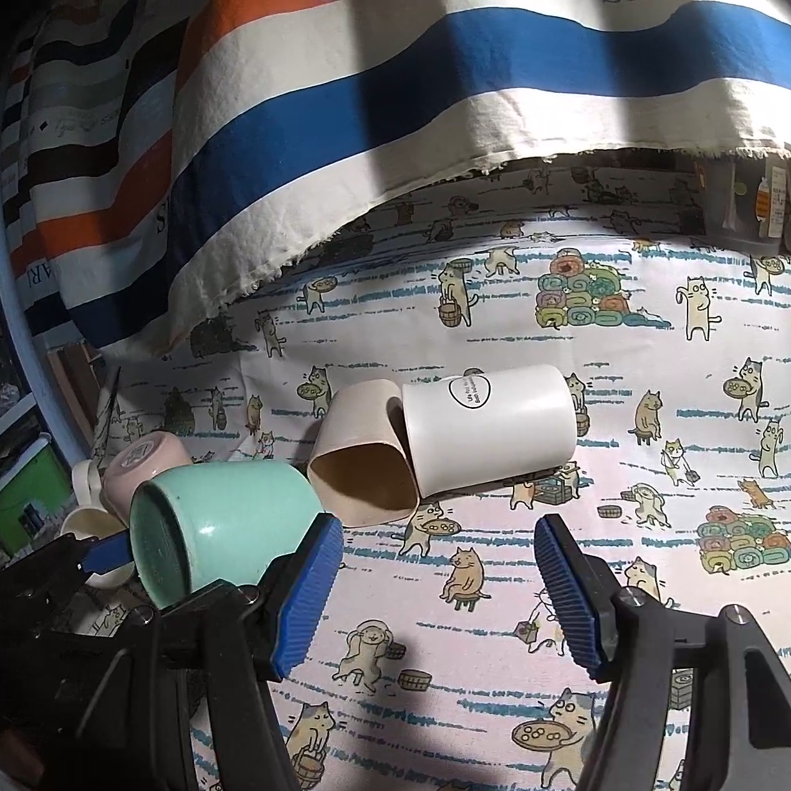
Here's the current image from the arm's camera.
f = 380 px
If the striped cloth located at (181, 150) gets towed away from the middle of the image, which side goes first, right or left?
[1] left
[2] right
[1] left
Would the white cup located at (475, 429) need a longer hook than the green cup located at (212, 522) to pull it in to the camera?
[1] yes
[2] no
[1] yes
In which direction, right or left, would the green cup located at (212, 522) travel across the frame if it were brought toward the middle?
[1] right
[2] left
[1] right
